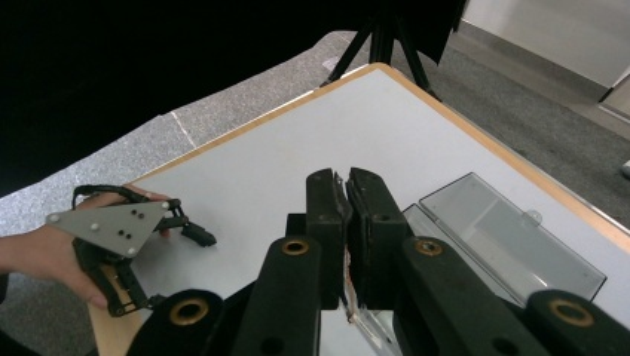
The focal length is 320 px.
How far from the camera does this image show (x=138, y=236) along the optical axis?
29.1cm

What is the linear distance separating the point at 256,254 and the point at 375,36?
1382 millimetres

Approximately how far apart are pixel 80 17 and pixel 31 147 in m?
0.459

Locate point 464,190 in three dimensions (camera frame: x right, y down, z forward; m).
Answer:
(0.201, 0.017, 0.433)

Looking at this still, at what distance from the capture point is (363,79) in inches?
23.03

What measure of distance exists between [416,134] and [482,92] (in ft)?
4.171

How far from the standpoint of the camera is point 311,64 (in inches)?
67.68

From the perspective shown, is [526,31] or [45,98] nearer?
[45,98]

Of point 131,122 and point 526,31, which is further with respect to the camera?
point 526,31

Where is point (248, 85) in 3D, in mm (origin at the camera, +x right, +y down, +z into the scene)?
(-332, -469, 1637)

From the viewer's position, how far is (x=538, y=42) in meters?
1.536

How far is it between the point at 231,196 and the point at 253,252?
93 millimetres

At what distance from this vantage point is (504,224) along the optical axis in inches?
15.88

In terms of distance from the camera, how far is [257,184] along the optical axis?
1.503 ft

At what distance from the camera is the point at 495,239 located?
0.391m

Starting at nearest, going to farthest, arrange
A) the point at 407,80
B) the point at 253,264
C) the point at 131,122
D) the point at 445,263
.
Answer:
1. the point at 445,263
2. the point at 253,264
3. the point at 407,80
4. the point at 131,122

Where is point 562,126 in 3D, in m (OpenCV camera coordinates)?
(1.081, -0.222, 1.397)

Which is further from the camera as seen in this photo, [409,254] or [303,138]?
[303,138]

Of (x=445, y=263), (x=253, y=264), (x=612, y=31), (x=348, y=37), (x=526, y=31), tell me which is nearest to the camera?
(x=445, y=263)

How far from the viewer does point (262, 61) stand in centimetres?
139.6

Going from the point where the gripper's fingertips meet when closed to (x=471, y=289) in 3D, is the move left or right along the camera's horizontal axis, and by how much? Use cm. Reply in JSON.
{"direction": "right", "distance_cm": 1.9}

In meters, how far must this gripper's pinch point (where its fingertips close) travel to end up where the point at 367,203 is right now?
0.028

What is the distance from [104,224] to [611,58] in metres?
1.874

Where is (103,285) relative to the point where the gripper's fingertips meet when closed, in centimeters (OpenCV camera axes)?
(-21.1, 9.7, 19.4)

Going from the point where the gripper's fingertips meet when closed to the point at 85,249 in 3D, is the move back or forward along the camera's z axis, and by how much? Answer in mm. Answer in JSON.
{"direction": "forward", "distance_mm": 189}

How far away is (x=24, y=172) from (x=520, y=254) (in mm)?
1388

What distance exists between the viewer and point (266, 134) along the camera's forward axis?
0.515 metres
